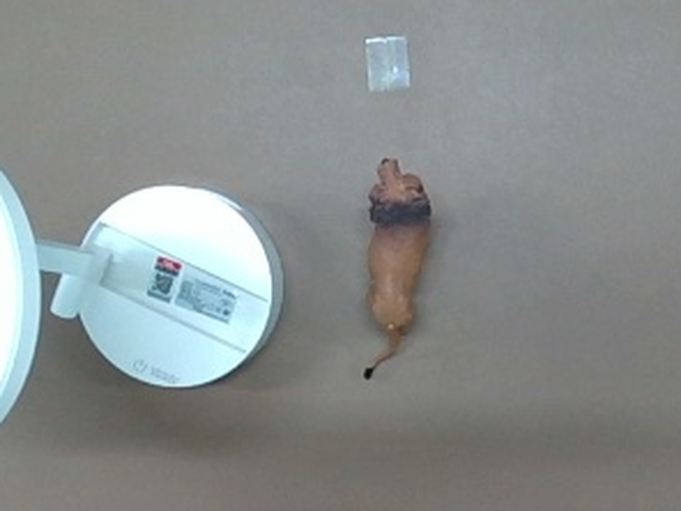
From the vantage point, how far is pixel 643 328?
1.727ft

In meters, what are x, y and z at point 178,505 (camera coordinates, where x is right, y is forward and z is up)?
(-0.104, 0.560, -0.160)

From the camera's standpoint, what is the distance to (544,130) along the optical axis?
53.1 centimetres

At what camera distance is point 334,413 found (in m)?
0.548

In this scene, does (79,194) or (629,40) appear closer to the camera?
(629,40)

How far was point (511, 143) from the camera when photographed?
0.533 metres

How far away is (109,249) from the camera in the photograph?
0.531m

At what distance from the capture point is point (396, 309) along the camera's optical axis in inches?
19.45

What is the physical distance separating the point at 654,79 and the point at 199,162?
0.272 m

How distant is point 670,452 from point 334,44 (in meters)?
0.317

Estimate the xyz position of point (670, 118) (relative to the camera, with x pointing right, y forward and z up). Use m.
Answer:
(0.192, 0.523, 0.079)

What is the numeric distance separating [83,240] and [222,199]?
0.083 m

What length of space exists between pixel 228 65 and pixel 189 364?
0.586ft

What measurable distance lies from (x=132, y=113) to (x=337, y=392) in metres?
0.209

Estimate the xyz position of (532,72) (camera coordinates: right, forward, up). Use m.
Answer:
(0.112, 0.530, 0.105)

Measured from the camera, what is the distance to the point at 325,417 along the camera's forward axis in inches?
21.59

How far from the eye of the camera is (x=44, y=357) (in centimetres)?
56.7

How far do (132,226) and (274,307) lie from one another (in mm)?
94

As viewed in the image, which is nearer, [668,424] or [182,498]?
[668,424]

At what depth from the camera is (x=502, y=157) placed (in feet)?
1.750
